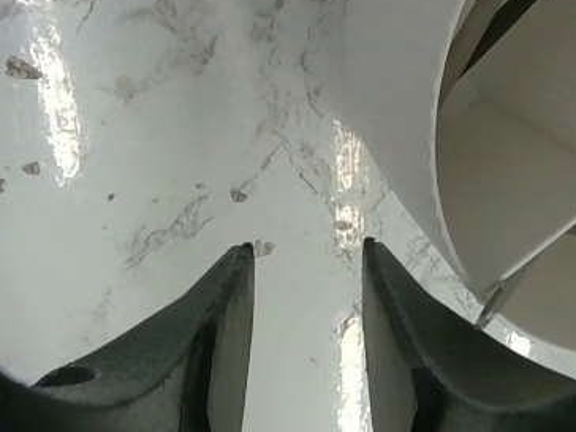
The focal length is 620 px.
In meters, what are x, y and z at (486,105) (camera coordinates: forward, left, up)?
(0.187, -0.061, 0.034)

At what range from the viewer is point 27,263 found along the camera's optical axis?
0.226 meters

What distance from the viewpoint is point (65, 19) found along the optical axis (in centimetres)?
19.0

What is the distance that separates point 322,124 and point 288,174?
0.022 m

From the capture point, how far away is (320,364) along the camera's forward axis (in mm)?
274

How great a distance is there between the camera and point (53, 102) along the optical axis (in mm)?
201

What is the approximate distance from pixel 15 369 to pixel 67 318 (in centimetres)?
3.0

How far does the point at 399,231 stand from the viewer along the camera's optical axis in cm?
25.0

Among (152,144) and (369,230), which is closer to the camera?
(152,144)

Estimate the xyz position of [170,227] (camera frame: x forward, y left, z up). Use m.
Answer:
(0.230, 0.043, -0.004)

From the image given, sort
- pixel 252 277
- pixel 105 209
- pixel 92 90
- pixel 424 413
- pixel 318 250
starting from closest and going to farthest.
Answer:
pixel 424 413 < pixel 252 277 < pixel 92 90 < pixel 105 209 < pixel 318 250

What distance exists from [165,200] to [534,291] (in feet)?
0.418

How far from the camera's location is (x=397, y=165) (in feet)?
0.484

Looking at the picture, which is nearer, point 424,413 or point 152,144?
point 424,413

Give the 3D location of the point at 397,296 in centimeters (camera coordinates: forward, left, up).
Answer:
(10.8, -1.9, -1.4)

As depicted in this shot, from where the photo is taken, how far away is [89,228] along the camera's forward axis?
22.4cm

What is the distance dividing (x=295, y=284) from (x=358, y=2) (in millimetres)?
126

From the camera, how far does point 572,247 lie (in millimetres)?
184

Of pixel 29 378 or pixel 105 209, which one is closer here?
pixel 105 209

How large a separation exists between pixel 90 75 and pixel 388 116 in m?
0.105

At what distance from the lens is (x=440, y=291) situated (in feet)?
0.883

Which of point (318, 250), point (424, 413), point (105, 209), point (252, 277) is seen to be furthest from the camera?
point (318, 250)
